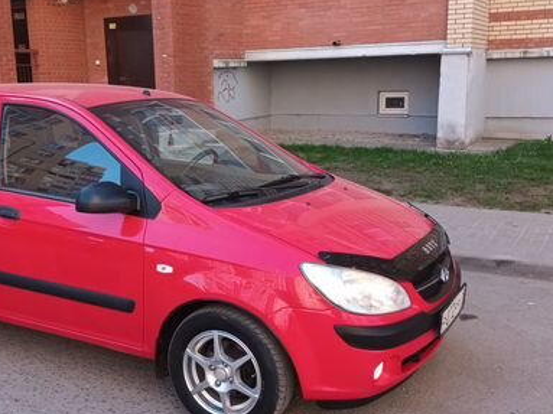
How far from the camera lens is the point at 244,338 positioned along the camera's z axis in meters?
3.42

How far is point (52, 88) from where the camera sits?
4393 millimetres

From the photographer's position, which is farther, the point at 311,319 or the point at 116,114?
the point at 116,114

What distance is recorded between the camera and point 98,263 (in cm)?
377

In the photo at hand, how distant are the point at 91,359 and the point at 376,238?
1.95 meters

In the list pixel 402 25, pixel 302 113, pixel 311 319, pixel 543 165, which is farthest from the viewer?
pixel 302 113

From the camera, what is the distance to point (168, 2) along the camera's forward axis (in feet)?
39.0

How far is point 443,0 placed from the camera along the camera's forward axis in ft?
40.1

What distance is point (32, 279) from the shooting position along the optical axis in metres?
4.02

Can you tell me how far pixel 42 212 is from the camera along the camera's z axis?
3927mm

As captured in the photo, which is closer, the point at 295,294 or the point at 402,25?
the point at 295,294

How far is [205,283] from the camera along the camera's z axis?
346cm

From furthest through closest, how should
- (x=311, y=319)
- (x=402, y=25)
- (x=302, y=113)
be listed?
(x=302, y=113), (x=402, y=25), (x=311, y=319)

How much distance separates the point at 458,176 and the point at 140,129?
22.1 feet

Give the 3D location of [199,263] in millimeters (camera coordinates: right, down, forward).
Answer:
(-371, 273, 3479)

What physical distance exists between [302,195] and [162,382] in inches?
52.6

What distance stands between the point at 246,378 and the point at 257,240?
0.71m

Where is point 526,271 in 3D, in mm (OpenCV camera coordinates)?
(2074, 544, 6208)

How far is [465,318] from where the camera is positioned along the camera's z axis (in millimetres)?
5216

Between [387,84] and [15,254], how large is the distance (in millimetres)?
11046

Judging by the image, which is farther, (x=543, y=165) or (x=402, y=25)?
(x=402, y=25)

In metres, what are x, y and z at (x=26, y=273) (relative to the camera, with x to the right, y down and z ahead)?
(-1.43, 0.38, 4.03)

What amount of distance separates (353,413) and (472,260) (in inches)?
117
